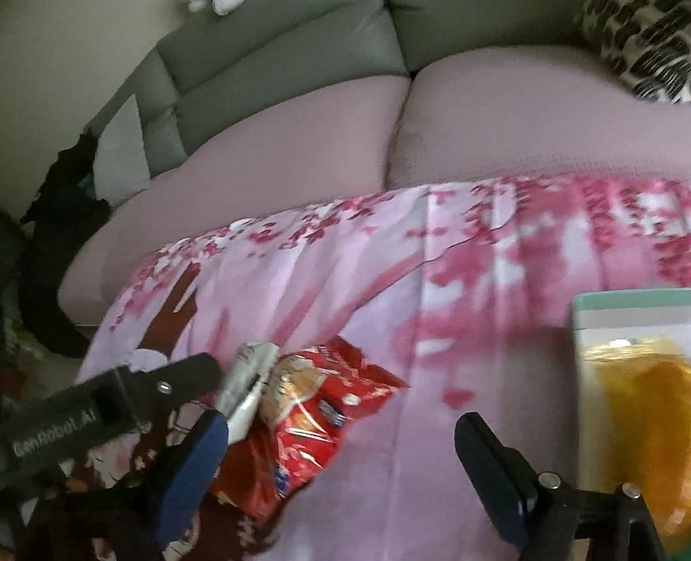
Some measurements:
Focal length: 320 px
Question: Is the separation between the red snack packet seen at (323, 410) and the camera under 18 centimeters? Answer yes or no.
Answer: Yes.

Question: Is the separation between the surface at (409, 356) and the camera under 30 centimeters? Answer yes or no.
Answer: Yes.

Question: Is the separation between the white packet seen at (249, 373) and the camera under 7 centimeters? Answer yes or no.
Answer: No.

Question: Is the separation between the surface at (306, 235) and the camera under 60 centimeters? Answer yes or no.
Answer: Yes.

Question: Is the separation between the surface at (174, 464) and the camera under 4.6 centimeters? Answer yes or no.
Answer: No.

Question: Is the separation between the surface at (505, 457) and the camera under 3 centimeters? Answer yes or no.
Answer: No.

